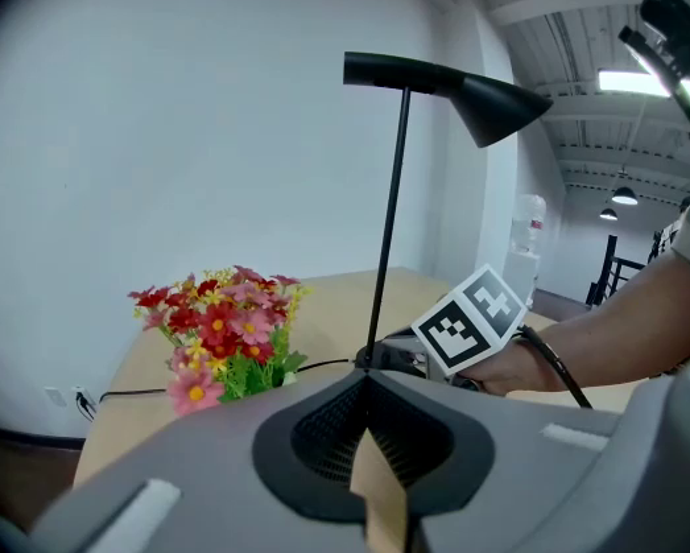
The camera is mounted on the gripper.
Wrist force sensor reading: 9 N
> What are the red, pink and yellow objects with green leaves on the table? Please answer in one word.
Flowers
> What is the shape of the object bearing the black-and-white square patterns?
The object bearing the patterns is shaped like a cube.
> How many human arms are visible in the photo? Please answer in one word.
One
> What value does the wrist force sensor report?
The wrist force sensor reports a value of 9 N.
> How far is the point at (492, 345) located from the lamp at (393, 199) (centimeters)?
approximately 19.1 cm
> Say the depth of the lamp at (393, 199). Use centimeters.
approximately 23.2 cm
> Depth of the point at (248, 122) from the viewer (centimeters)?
approximately 50.0 cm
